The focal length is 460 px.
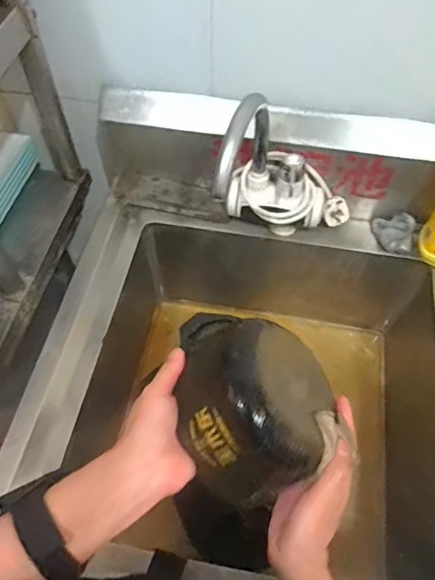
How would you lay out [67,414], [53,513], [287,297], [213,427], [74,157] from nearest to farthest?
[53,513] → [213,427] → [67,414] → [74,157] → [287,297]

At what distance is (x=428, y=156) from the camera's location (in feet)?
2.38

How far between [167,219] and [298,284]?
289 millimetres

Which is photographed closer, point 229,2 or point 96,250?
point 229,2

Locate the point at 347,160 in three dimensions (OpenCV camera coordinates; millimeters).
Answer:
(207, -205, 732)

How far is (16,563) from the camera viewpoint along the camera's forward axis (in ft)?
1.02

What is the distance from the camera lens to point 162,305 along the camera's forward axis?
104.4 cm

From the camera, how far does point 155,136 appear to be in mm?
856

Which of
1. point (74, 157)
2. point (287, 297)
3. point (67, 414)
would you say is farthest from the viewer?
point (287, 297)

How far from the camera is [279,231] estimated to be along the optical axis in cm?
81.0

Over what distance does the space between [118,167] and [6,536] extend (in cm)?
67.6

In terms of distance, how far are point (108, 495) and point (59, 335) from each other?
38.9 centimetres

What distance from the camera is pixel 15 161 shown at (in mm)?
816

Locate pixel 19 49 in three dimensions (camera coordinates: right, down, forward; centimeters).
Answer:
(-26.5, -32.3, 61.8)

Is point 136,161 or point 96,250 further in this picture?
point 136,161

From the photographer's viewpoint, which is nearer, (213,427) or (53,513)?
(53,513)

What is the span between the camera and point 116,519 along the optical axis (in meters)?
0.34

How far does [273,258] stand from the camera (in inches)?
34.53

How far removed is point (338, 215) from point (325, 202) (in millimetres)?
32

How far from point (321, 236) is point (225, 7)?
0.39 m

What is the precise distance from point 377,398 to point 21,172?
32.00 inches

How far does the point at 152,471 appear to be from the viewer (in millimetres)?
347

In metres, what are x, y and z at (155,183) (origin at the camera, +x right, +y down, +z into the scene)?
(-0.112, -0.191, 0.826)
